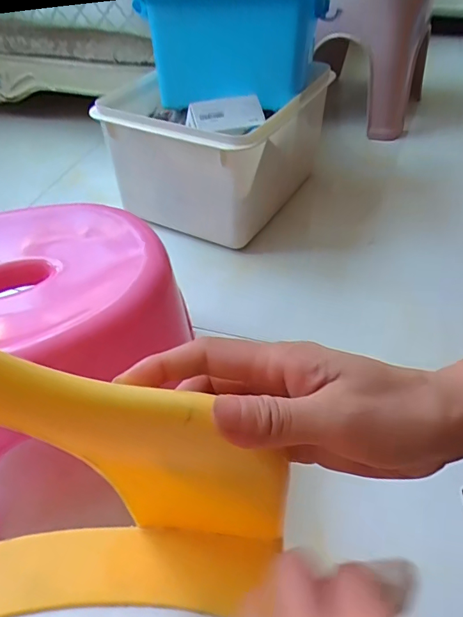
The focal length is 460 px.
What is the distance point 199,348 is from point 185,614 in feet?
0.43

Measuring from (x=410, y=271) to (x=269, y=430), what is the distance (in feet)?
3.09

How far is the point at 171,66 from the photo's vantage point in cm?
97.7

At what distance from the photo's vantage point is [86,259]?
1.318 ft

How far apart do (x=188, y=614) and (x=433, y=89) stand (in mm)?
1364

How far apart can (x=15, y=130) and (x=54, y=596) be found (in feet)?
4.04

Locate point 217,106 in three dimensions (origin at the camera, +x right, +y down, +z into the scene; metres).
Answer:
(-0.020, -0.280, 0.637)

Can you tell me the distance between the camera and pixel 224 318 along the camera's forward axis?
84.4 cm

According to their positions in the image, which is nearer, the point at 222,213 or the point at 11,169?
the point at 222,213

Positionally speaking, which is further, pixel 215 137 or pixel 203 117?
pixel 203 117

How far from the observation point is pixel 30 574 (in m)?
0.23

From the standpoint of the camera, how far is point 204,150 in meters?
0.60

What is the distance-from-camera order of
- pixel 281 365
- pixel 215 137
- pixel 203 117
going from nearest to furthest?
1. pixel 281 365
2. pixel 215 137
3. pixel 203 117

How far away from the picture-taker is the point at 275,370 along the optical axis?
20.0 cm

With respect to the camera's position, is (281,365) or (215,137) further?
(215,137)

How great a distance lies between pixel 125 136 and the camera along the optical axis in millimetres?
660

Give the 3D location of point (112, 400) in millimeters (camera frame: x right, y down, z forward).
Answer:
(-48, 38, 186)

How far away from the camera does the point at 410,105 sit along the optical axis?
1240 millimetres

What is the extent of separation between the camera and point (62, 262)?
1.340 ft

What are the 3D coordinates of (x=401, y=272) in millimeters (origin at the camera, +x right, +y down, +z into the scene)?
(376, -80, 1014)

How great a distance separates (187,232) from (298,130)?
0.831ft

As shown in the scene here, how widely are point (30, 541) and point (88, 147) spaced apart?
3.552 feet

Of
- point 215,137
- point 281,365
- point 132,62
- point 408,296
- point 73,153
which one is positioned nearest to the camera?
point 281,365
